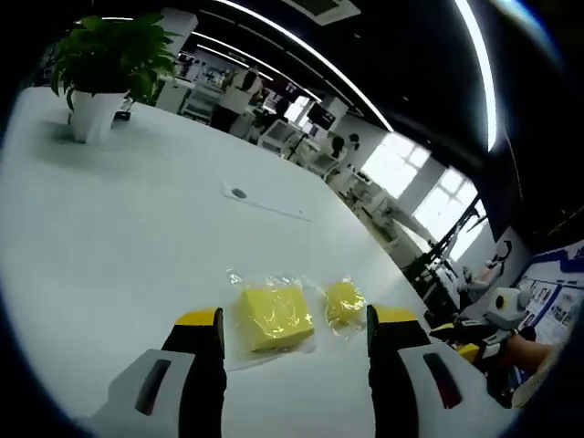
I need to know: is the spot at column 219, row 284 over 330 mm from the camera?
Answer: nope
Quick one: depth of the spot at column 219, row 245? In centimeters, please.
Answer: It's about 30.0 cm away.
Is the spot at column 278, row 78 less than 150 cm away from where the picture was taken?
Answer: nope
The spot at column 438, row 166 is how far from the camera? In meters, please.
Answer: I'd say 3.947 m.
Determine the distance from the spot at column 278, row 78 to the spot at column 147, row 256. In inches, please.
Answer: Looks like 136.2 in.
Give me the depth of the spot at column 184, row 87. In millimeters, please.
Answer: It's about 1930 mm away.
